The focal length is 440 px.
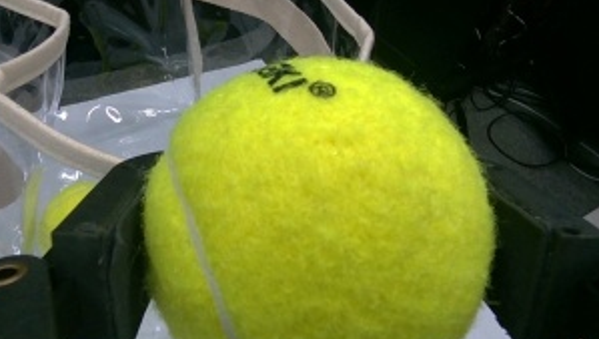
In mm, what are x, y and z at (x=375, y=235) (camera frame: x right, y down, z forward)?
(10, 9, 62)

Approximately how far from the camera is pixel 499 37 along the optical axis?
68.47 inches

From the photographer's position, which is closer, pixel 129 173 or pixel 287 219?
pixel 287 219

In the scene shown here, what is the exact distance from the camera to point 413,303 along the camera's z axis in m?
0.064

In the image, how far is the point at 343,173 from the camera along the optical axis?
0.204 feet

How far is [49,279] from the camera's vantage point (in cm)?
6.1

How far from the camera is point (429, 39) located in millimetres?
1543

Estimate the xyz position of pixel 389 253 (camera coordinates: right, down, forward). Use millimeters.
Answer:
(12, 12, 62)

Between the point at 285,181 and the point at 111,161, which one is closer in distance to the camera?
the point at 285,181

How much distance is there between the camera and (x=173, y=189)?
2.74 inches

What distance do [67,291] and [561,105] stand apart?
185.8 centimetres

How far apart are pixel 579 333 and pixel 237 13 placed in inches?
12.58

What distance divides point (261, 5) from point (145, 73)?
0.584 ft

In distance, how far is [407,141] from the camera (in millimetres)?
67

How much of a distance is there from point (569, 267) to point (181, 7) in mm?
345

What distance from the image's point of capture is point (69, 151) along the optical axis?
0.131m

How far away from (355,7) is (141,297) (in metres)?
1.470

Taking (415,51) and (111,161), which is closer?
(111,161)

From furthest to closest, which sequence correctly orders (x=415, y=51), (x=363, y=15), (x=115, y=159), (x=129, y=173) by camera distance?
(x=415, y=51) > (x=363, y=15) > (x=115, y=159) > (x=129, y=173)

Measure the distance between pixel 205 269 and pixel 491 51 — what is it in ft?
6.209

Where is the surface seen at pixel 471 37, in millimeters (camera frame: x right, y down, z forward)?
(608, -470, 1569)

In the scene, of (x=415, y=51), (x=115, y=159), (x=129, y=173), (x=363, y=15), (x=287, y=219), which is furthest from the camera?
(x=415, y=51)

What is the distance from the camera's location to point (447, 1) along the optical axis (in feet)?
4.717
